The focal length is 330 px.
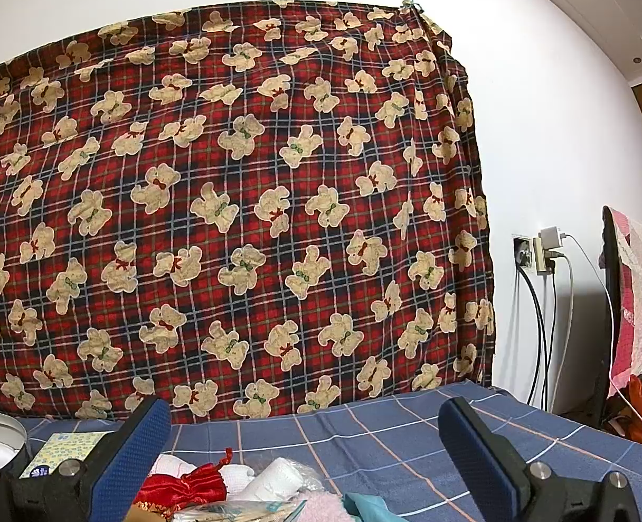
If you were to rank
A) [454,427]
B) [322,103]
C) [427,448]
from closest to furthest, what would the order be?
[454,427]
[427,448]
[322,103]

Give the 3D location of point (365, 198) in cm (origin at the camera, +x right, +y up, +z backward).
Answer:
(7.7, 10.9, -55.0)

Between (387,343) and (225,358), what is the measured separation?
273 mm

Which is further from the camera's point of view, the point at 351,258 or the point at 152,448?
the point at 351,258

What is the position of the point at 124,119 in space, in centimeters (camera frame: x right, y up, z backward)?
(-32.3, 25.4, -44.1)

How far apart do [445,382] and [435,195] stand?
1.204 feet

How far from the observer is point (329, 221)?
1.750 feet

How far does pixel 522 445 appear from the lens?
29.3 cm

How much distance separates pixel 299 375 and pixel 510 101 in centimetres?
91.3

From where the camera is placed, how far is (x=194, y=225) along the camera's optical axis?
1.491 ft

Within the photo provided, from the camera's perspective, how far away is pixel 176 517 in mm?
158

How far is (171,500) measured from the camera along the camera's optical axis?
17.0 centimetres

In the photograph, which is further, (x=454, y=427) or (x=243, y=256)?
(x=243, y=256)

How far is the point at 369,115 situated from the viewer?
0.578m

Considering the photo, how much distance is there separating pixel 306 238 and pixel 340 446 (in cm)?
31.7

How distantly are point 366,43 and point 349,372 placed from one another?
0.668m

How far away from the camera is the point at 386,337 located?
0.540 metres

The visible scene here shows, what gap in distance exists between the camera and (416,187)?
0.591 meters

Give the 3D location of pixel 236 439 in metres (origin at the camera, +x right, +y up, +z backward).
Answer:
(-0.114, -0.241, -0.382)

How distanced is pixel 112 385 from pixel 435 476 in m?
0.464

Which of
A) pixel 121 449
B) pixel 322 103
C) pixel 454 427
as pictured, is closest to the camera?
pixel 121 449

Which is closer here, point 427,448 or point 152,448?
point 152,448

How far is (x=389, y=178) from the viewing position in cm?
55.8
